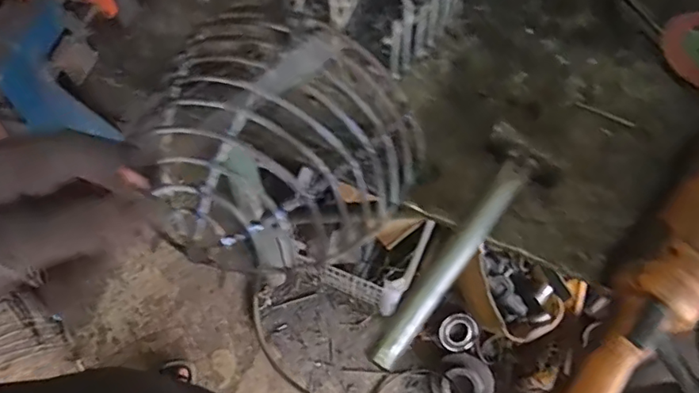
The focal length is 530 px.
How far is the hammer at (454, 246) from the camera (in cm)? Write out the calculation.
Edges: (544, 152), (371, 359)
Real size parallel to the image plane ≈ 22.6 cm
Apparent size = √((544 - 371)² + (359 - 152)²) = 270 px
Distance = focal length × real size / apparent size = 530 × 22.6 / 270 = 44.4 cm
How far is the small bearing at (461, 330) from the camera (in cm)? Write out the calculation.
Edges: (437, 332), (479, 332)
Real size parallel to the image plane ≈ 9.6 cm
Apparent size = 479 - 437 = 42 px
Distance = focal length × real size / apparent size = 530 × 9.6 / 42 = 121.1 cm
